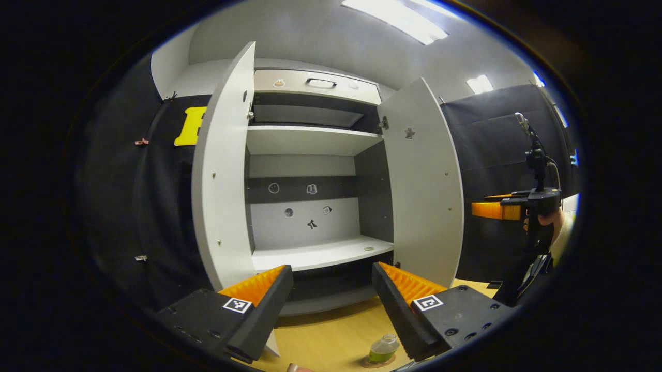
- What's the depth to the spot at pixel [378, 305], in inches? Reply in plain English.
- The spot at pixel [378, 305] is at a depth of 20 in.
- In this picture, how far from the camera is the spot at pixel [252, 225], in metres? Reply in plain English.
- The estimated depth of the spot at pixel [252, 225] from the camera is 0.63 m.
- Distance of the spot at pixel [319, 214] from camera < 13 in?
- no
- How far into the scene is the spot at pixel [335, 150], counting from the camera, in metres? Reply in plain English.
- Measured from the camera, the spot at pixel [335, 150] is 0.71 m away.
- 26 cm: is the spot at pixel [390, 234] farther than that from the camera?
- yes
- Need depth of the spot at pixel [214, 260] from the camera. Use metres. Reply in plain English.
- From the lens, the spot at pixel [214, 260] is about 0.15 m away.
